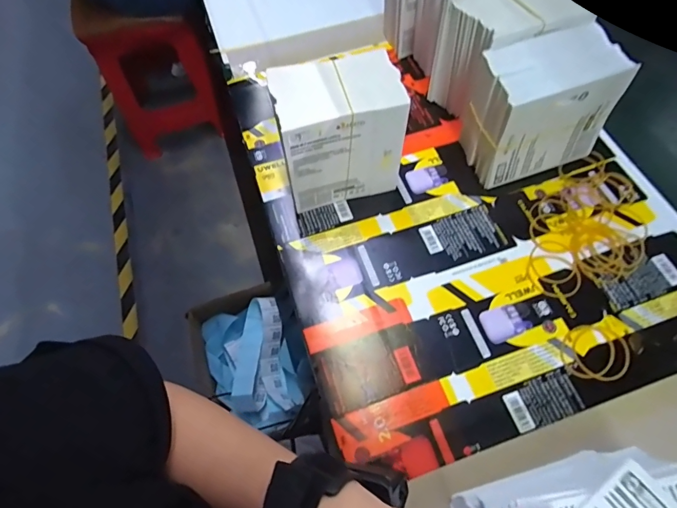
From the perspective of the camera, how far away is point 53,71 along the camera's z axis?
1.785 metres

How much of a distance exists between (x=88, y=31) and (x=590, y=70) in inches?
50.12

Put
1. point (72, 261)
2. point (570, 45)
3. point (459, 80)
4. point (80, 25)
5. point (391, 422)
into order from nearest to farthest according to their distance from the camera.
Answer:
point (391, 422), point (570, 45), point (459, 80), point (80, 25), point (72, 261)

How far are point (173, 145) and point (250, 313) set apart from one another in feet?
2.975

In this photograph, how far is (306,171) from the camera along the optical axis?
1.254ft

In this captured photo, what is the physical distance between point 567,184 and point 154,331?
44.46 inches

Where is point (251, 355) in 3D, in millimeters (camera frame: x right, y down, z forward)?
(-164, 193, 771)

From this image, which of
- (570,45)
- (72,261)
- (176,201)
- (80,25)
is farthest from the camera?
(72,261)

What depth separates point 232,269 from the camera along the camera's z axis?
1.218m

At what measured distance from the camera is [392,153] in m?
0.401

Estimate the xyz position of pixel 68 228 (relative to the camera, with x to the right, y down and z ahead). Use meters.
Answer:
(-1.104, -0.104, 1.666)

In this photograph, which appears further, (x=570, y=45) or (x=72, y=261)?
(x=72, y=261)

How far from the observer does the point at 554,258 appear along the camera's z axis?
40.4cm

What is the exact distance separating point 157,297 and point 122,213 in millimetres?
348

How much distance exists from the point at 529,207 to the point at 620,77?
5.41 inches

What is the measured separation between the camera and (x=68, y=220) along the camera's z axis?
167.8cm

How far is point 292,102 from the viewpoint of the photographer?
35.0 cm

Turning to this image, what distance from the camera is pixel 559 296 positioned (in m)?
0.386

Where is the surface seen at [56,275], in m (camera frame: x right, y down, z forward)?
(-1.116, 0.086, 1.611)

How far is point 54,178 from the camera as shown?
169.4cm

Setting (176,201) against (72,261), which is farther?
(72,261)

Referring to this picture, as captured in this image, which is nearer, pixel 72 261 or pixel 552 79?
pixel 552 79

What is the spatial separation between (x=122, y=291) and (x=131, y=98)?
65.0cm
